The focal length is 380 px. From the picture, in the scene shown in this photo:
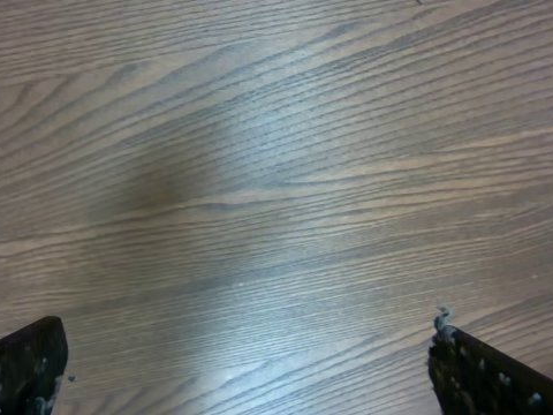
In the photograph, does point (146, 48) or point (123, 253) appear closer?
point (146, 48)

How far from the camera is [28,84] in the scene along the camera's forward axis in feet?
0.949

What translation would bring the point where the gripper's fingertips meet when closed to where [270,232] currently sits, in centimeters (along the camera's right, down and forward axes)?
(0.0, -1.2, 24.1)

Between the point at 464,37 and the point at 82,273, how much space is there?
0.392 metres

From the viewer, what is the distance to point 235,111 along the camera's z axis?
31.5cm

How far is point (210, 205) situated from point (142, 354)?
153 mm

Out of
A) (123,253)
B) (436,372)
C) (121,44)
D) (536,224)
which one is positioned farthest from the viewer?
(536,224)

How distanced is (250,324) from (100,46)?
0.891 feet

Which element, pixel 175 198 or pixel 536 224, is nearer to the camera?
pixel 175 198

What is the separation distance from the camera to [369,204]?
344 mm

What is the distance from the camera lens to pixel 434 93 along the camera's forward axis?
0.336 metres

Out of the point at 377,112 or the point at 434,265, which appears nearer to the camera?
the point at 377,112

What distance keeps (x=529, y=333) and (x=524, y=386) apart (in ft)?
1.302

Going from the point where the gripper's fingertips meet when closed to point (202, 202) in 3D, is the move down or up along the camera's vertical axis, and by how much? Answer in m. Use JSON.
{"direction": "up", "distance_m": 0.038}

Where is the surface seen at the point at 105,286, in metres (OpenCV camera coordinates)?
(-0.152, 0.070, 0.323)

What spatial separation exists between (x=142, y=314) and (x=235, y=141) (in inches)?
6.94

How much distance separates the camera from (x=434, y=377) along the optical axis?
97 mm

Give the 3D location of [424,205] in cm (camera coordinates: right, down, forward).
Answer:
(13.5, -0.2, 35.1)

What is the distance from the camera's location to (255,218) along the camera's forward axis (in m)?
0.332

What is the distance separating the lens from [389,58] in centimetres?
32.6

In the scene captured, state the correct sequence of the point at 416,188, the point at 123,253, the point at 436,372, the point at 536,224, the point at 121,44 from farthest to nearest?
the point at 536,224 > the point at 416,188 > the point at 123,253 > the point at 121,44 > the point at 436,372

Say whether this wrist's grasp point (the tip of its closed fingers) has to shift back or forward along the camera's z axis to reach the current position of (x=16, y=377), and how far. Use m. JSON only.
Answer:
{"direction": "back", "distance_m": 0.022}

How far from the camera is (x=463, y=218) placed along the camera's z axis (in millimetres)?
359

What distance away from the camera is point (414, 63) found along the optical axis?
0.329m

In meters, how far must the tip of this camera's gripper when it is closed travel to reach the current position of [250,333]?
0.268

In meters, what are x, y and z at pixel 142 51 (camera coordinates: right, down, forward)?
(-0.110, -0.127, 0.298)

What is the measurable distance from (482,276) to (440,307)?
50mm
